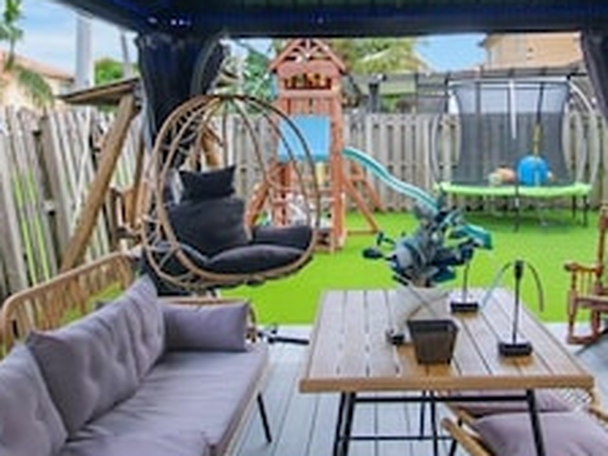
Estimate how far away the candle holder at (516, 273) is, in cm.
323.0
